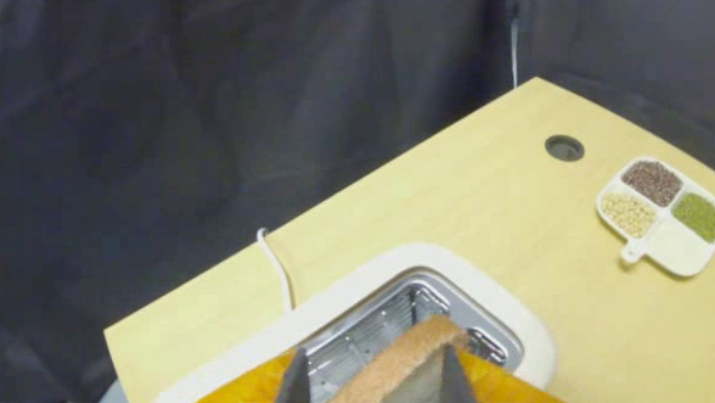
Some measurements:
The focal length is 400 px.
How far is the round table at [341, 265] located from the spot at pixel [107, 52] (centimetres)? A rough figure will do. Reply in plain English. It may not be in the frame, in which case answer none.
none

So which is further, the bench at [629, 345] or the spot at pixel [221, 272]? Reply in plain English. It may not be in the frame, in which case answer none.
The spot at pixel [221, 272] is further.

